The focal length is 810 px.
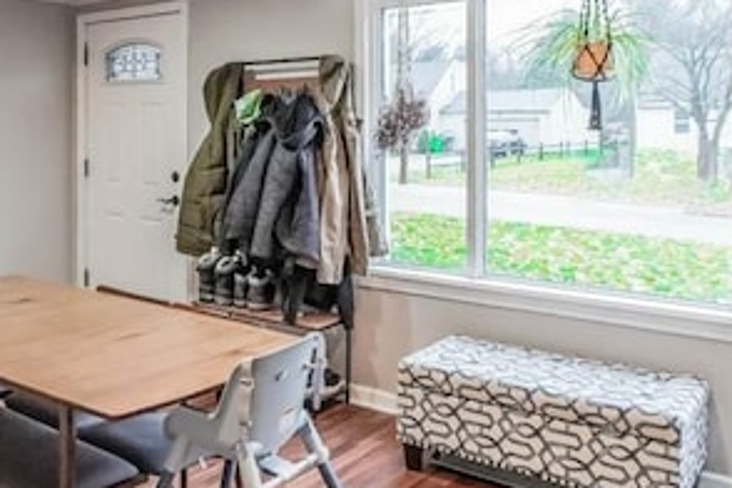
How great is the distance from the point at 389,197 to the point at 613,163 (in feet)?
3.44

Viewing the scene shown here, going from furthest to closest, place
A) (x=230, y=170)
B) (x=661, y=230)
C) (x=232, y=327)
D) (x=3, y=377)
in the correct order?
(x=230, y=170), (x=661, y=230), (x=232, y=327), (x=3, y=377)

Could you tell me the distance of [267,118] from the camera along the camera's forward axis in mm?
3977

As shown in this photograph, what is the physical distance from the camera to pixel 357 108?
402 centimetres

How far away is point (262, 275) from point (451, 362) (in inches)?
44.0

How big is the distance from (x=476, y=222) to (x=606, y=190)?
1.86 ft

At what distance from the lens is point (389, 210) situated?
4146 millimetres

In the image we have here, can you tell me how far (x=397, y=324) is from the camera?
13.4 feet

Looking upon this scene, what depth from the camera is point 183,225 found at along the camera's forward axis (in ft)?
14.2

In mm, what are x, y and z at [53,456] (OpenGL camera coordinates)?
(-856, -583, -2162)

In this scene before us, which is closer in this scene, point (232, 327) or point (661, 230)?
point (232, 327)

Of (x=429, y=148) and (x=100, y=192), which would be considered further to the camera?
(x=100, y=192)

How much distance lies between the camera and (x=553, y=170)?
3.74 metres

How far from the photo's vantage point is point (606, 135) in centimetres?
362

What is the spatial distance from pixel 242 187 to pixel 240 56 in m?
0.86

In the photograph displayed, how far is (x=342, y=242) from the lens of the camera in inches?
153

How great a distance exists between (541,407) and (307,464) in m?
1.35

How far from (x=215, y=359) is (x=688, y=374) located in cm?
206

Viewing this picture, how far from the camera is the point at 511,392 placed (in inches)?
127

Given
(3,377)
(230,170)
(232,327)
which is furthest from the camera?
(230,170)

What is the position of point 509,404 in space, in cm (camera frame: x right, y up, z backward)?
(51, -59, -324)

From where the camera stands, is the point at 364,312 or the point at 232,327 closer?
the point at 232,327

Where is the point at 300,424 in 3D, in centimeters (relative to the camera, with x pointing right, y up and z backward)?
(-18, -46, -215)
